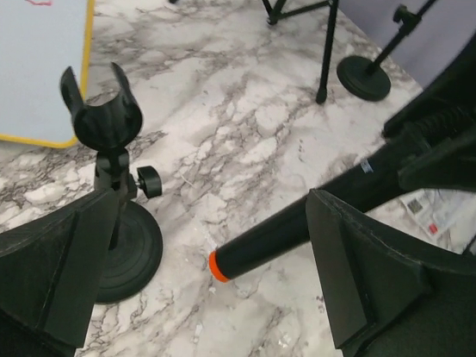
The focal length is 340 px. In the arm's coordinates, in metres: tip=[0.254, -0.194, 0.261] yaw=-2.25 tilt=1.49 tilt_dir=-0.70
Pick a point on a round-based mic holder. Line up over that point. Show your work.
Round-based mic holder: pixel (108, 127)
Going straight down, the gripper lands at: (156, 308)
Gap right in the image ≈ -0.055 m
Gap up in the image ≈ 0.058 m
Image right, in the arm's axes = (cos(yaw), sin(yaw)) = (cos(-2.25), sin(-2.25)) = (-0.628, -0.778)
Image up, in the arm's axes = (-sin(yaw), cos(yaw)) = (0.778, -0.628)
Move = gap right · image right + gap up · image up = -0.055 · (-0.628, -0.778) + 0.058 · (0.778, -0.628) = (0.080, 0.006) m
New position = tip + move = (0.254, -0.194) + (0.080, 0.006) = (0.334, -0.188) m
Distance to move = √(0.080² + 0.006²) = 0.080 m
Lined up before the move (within 0.02 m)? 0.080 ≥ 0.02, so no
